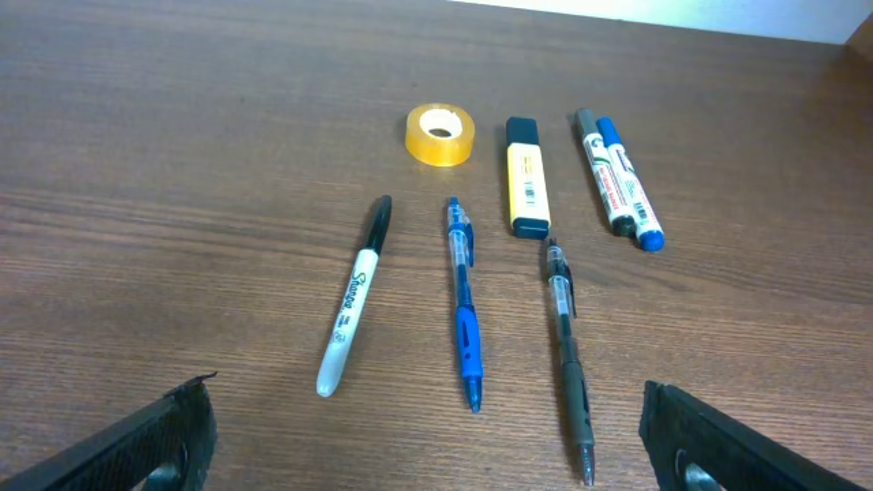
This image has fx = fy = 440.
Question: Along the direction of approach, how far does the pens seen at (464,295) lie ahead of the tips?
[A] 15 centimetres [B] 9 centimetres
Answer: A

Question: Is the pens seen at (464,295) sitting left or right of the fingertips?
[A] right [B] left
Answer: A

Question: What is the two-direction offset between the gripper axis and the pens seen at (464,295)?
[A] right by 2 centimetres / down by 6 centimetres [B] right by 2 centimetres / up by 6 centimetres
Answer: A

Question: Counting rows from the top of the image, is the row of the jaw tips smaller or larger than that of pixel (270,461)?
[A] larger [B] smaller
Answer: B

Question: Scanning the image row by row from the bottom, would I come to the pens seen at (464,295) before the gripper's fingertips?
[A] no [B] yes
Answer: A

